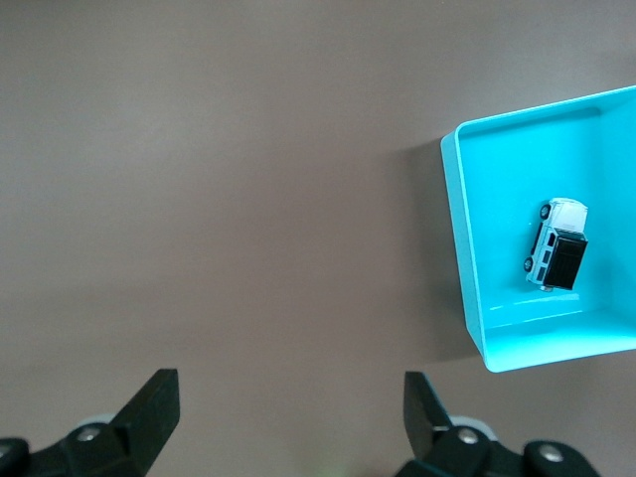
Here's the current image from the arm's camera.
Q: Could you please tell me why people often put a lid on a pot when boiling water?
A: A lid traps heat, so the water comes to a boil faster.
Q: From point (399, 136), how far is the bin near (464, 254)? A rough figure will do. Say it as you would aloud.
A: seven inches
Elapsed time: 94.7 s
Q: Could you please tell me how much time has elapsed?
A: 94.7 seconds
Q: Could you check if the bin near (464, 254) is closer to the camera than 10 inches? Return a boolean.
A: false
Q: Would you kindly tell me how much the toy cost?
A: I'm sorry, but the price can't be determined from the photo.
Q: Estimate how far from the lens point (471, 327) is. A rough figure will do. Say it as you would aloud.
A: twenty-one inches
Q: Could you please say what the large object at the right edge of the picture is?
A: It is an open plastic container.
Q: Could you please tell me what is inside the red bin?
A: The bin is actually blue rather than red, and it holds a small toy vehicle.
